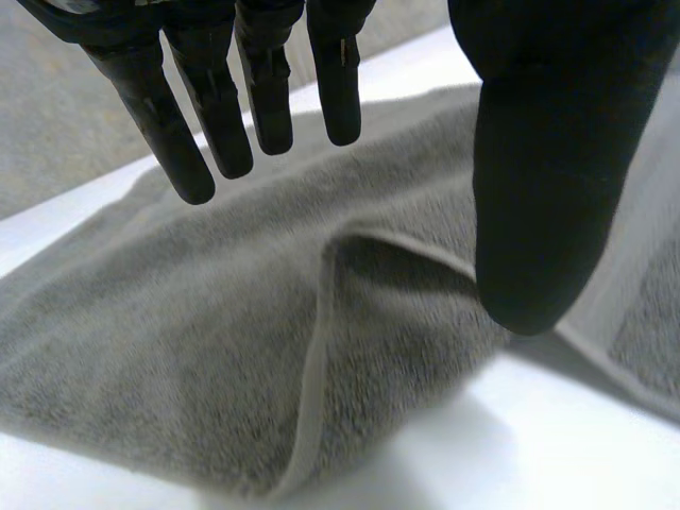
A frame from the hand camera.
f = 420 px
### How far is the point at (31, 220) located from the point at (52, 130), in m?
0.122 m

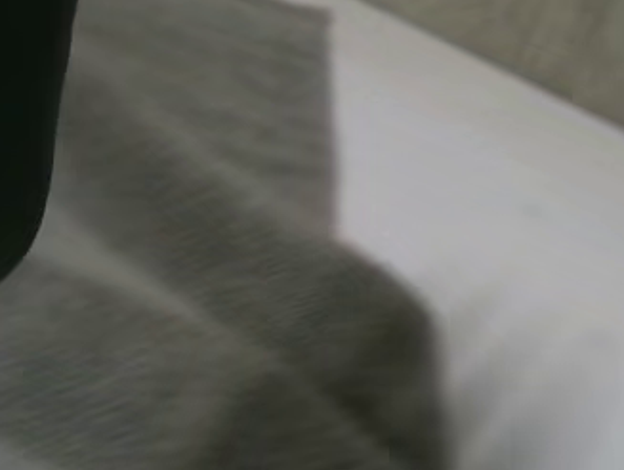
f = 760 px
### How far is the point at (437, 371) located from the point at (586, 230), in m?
0.195 m

